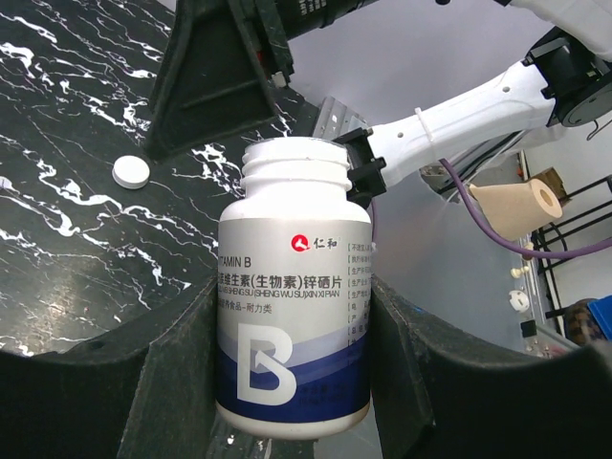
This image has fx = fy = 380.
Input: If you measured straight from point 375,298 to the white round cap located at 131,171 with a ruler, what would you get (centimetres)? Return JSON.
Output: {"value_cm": 39.9}
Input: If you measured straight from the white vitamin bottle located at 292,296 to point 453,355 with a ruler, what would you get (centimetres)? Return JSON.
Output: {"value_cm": 4.5}
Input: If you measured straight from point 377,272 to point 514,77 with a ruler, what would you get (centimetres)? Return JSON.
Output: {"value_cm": 31.0}
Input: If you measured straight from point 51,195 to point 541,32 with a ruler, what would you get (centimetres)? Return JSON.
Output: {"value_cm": 74.6}
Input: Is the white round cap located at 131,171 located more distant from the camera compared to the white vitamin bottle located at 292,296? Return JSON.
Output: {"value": true}
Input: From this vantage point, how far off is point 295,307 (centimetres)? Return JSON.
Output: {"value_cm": 10.1}
